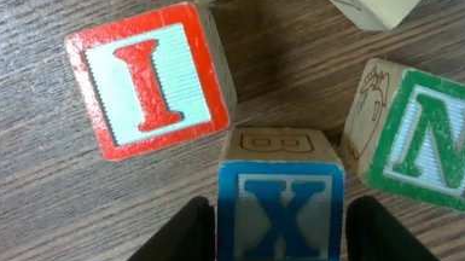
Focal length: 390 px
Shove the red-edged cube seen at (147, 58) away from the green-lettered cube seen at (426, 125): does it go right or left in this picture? left
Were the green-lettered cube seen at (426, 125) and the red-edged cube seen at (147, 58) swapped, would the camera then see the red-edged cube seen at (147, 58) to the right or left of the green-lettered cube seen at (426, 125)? right
